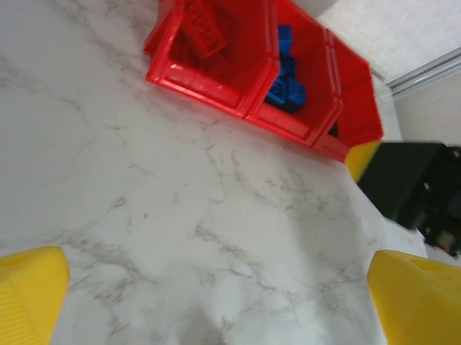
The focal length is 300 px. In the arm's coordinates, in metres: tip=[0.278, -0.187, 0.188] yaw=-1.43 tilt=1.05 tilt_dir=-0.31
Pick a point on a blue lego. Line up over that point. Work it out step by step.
Blue lego: at (285, 30)
Where the gripper would land: (76, 277)
Offset right in the picture ≈ 0.205 m
Offset up in the picture ≈ 0.335 m
Picture right, in the arm's axes = (cos(yaw), sin(yaw)) = (cos(-1.43), sin(-1.43)) = (0.140, -0.990)
Picture up, in the arm's axes = (-sin(yaw), cos(yaw)) = (0.990, 0.140)
Move = offset right × picture right + offset up × picture up = 0.205 × (0.140, -0.990) + 0.335 × (0.990, 0.140) = (0.360, -0.156) m
Goal = tip + move = (0.278, -0.187) + (0.360, -0.156) = (0.638, -0.343) m
Length of the move = √(0.360² + (-0.156)²) = 0.392 m
Lined up to begin with (within 0.02 m)? 0.392 ≥ 0.02, so no
